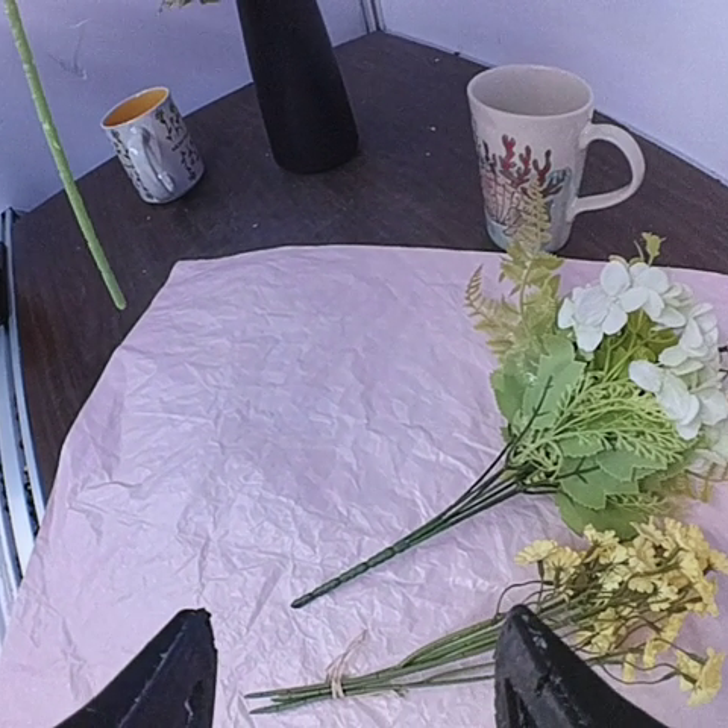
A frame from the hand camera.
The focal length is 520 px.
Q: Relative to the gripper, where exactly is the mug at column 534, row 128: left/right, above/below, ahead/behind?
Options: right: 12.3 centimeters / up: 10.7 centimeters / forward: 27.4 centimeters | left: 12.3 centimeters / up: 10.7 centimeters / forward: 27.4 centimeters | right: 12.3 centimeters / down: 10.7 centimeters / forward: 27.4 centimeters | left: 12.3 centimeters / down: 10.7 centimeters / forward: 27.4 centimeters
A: right: 12.3 centimeters / up: 10.7 centimeters / forward: 27.4 centimeters
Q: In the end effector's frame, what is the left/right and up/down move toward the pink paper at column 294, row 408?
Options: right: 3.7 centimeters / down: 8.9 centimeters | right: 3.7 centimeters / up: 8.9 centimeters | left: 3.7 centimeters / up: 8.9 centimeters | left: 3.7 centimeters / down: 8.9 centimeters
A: left: 3.7 centimeters / down: 8.9 centimeters
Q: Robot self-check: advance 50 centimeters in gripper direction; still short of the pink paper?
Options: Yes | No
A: No
